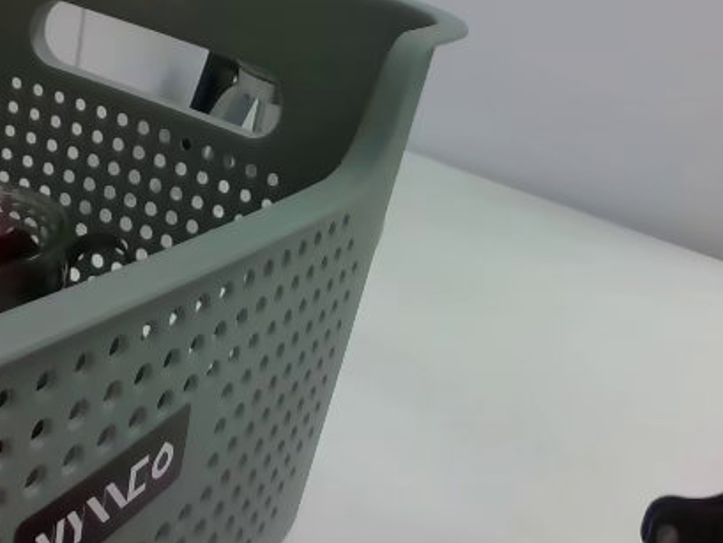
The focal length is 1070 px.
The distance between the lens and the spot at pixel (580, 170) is eighty-nine centimetres.
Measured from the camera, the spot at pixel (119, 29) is sixty centimetres away.
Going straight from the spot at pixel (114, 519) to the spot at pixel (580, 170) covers seventy-one centimetres.
